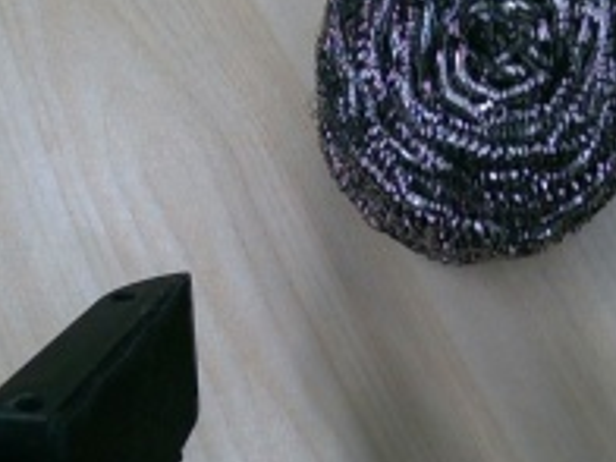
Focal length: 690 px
The point at x=416, y=444 and the point at x=479, y=136: distance?
[a] 64mm [b] 41mm
Answer: a
The point at x=397, y=146 and the point at x=570, y=253: distance?
[a] 10mm [b] 29mm [c] 17mm [d] 50mm
Answer: d
The point at x=322, y=359 and the point at x=80, y=136: distance?
[a] 105mm [b] 71mm
Answer: b
Is it more than 40mm from the camera to the point at x=586, y=64?
[a] No [b] Yes
Answer: b
Estimate depth: the point at x=322, y=359.
[a] 138mm [b] 63mm
Answer: a
How far does the point at x=80, y=136 lie from the point of view of this shot?
[a] 155mm [b] 45mm [c] 83mm
Answer: a
Which object has the greater depth, the point at x=416, y=444 or the point at x=479, y=136?
[a] the point at x=416, y=444 [b] the point at x=479, y=136
Answer: a
